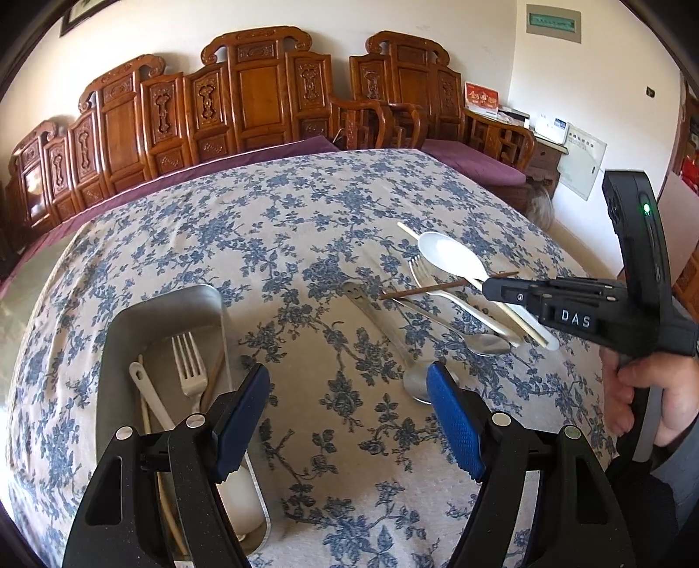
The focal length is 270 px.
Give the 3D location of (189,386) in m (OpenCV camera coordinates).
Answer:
(-0.136, 0.076, 0.191)

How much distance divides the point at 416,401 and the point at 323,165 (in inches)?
21.01

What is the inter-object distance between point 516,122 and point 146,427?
2.03m

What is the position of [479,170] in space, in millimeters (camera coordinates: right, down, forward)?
(512, -498, 882)

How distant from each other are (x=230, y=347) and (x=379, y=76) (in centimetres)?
146.4

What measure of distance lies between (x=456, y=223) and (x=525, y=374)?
10.43 inches

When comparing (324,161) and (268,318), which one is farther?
(324,161)

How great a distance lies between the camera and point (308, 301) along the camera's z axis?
271 millimetres

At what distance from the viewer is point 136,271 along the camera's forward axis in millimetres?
296

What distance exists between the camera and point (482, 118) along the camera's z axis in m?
1.11

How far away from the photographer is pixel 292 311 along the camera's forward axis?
0.853 ft

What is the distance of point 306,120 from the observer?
106.2 cm

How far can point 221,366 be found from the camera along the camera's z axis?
0.21 m

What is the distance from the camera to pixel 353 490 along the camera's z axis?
0.496 ft

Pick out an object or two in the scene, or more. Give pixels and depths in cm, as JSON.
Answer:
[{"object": "white fork", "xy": [189, 367], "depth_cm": 20.1}, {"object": "grey metal tray", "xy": [205, 302], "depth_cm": 21.6}, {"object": "blue floral cloth", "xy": [306, 210], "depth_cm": 40.2}]

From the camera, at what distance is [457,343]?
0.24 metres

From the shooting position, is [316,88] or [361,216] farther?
[316,88]

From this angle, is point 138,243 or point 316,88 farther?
point 316,88
